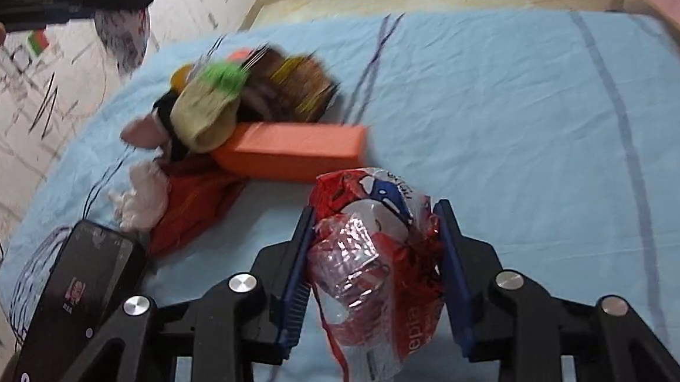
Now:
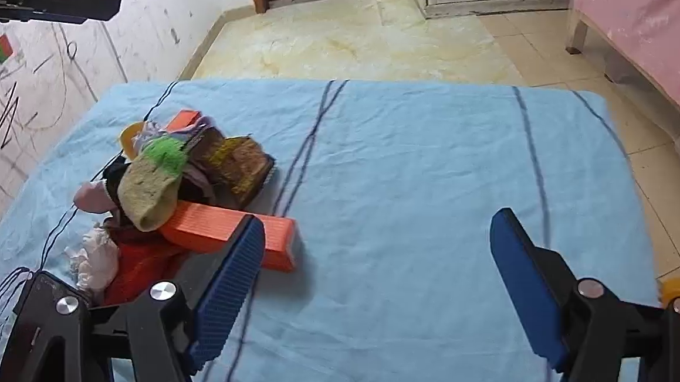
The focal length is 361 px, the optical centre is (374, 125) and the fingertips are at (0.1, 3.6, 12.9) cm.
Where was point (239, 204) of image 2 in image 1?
[304, 123]
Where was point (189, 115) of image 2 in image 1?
[244, 53]
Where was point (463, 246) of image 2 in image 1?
[549, 149]
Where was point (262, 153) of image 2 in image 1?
[325, 75]
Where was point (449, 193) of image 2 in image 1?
[526, 101]
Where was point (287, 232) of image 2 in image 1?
[359, 139]
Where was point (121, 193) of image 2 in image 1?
[175, 115]
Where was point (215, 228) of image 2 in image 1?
[279, 144]
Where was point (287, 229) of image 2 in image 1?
[359, 136]
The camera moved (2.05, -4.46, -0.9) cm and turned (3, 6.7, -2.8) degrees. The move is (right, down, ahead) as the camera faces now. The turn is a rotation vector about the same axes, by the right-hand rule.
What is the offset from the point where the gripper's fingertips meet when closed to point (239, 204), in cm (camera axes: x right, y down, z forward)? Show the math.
Match in image 1: (304, 123)
Lens distortion: too large to triangulate
Depth by eye ≈ 22.4 cm
Right of the camera ≈ -8.9 cm
Down from the camera ≈ 5.2 cm
Offset = (right, down, depth) − fingertips = (-8.9, 5.2, 22.4) − (0.1, 3.6, 12.9) = (-9.0, 1.6, 9.5) cm
If I closed now, would that point be between the fingertips? no
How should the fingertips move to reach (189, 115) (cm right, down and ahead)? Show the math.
Match in image 1: (244, 53)
Lens distortion: too large to triangulate
Depth by eye ≈ 28.1 cm
Right of the camera ≈ -15.8 cm
Down from the camera ≈ -0.8 cm
Offset = (right, down, depth) − fingertips = (-15.8, -0.8, 28.1) − (0.1, 3.6, 12.9) = (-15.9, -4.4, 15.2) cm
If I closed now, would that point be between the fingertips? no
